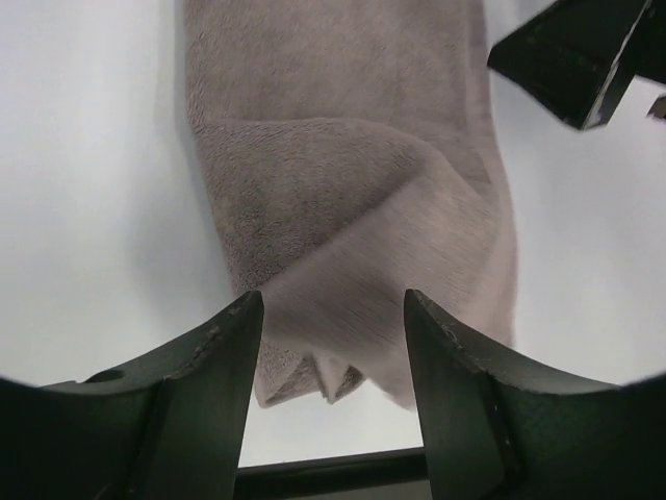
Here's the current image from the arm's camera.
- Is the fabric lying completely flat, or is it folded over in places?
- The fabric is partly folded over and rumpled.
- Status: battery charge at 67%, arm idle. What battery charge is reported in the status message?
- The reported battery charge is 67%.
- From the fingertips, how far forward (along the gripper axis) is the grey towel at (x=344, y=198)? Round it. Say it as you would aloud.
- eight centimetres
- Does the extended centerline of the gripper come within 5 centimetres of the grey towel at (x=344, y=198)? (Y/N)
- Y
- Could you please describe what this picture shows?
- A greyish-brown cloth lies on a white surface, with two black gripper fingers in the foreground and another dark object at the upper right.
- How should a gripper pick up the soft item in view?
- It should pinch a raised fold or a loose edge gently and lift slowly so that the material does not snag.
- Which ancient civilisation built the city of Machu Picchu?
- The Inca civilisation
